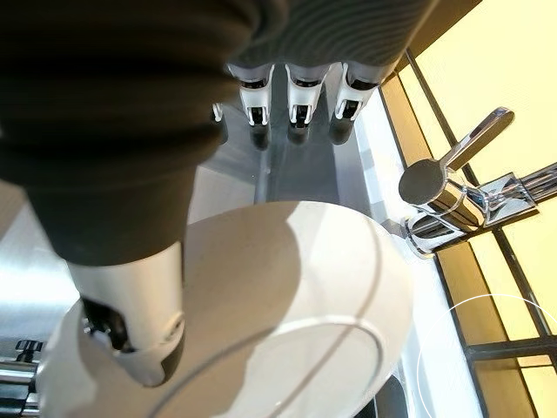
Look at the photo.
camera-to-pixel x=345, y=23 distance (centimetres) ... 7
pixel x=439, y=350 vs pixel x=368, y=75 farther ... pixel x=439, y=350
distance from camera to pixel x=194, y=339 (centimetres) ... 9
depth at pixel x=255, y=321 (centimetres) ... 10
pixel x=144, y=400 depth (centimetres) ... 9
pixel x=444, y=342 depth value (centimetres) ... 27
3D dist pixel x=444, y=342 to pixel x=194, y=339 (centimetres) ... 27
